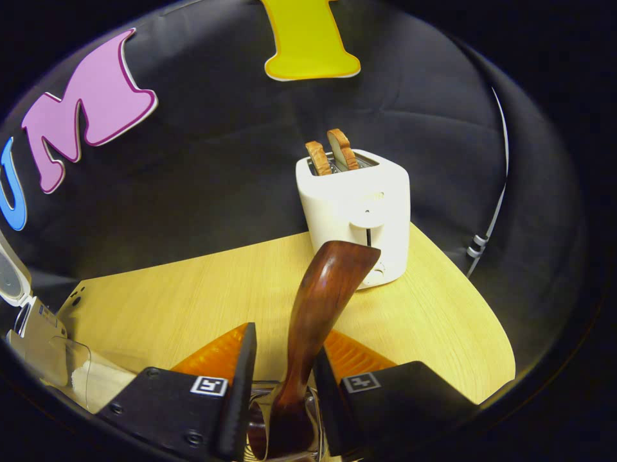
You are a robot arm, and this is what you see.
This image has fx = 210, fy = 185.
Which has more distance from the camera: the white toaster located at column 355, row 206 or the wooden spoon located at column 320, row 295? Tell me briefly. The white toaster.
The spot at column 250, row 350 and the wooden table located at column 194, row 289: which one is nearer to the camera? Tell me briefly. Should be the spot at column 250, row 350.
Which sits in front relative to the camera, the spot at column 403, row 153 or the spot at column 216, row 253? Tell me briefly. The spot at column 403, row 153, I think.
Find which of the spot at column 394, row 276 and the spot at column 448, row 255 lies farther from the camera. Answer in a sentence. The spot at column 448, row 255 is farther.
What's the z-distance of the spot at column 389, row 317 from the camera? Answer in a sentence. I'd estimate 22.4 centimeters.
